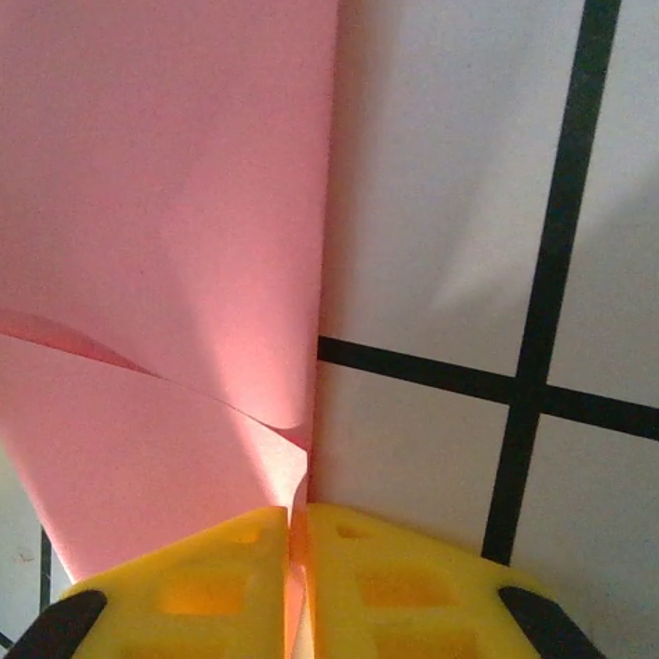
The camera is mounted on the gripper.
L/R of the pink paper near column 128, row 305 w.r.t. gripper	left
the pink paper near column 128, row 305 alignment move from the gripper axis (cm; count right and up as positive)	[-3.3, 2.9]
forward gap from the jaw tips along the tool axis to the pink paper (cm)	3.1
